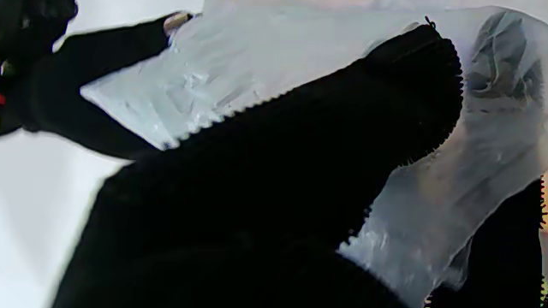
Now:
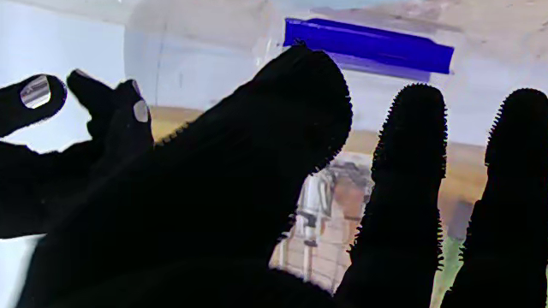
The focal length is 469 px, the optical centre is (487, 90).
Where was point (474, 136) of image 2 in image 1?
hidden
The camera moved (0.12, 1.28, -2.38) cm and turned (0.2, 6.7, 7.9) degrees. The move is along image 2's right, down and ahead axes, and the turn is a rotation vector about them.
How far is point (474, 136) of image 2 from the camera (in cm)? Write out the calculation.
Same point in image 1: hidden, so can't triangulate
Depth ≈ 66.4 cm
